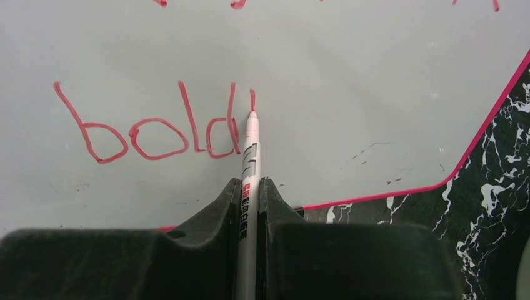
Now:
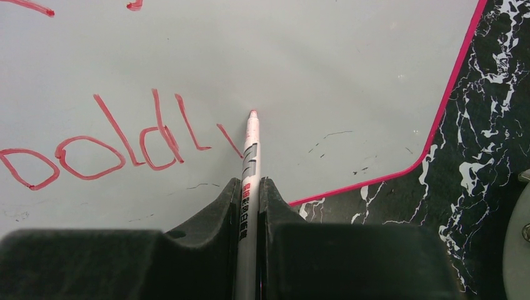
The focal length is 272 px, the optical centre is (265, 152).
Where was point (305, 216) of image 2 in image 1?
[332, 218]
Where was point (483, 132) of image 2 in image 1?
[507, 157]
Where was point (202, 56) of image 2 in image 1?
[284, 57]
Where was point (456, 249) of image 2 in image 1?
[472, 265]
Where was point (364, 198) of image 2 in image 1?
[389, 207]
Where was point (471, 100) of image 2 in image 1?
[498, 125]
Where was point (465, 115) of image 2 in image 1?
[492, 139]
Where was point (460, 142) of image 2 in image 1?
[484, 164]
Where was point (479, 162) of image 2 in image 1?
[501, 185]
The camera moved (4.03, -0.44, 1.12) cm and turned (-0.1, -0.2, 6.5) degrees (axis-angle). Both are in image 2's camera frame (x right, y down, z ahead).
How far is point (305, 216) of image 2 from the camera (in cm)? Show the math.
Same point in image 1: (332, 218)
Lens distortion: small
Without the rotation = (332, 218) rotated by (0.1, 0.2, -6.5) degrees = (340, 209)
Shift in x = 340 - 305 = 35 px
Pixels from centre = 340 - 265 = 75 px
Depth = (focal length * move right - pixels from centre * move ahead) / shift = (272 * 4.03 - 75 * 1.12) / 35 = (1096.16 - 84) / 35 = 1012.16 / 35 = 28.9 cm
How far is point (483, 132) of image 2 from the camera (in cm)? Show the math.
Same point in image 1: (507, 157)
Lens distortion: small
Without the rotation = (507, 157) rotated by (0.1, 0.2, -6.5) degrees = (508, 129)
Shift in x = 508 - 483 = 25 px
Pixels from centre = 508 - 265 = 243 px
Depth = (focal length * move right - pixels from centre * move ahead) / shift = (272 * 4.03 - 243 * 1.12) / 25 = (1096.16 - 272.16) / 25 = 824 / 25 = 33.0 cm
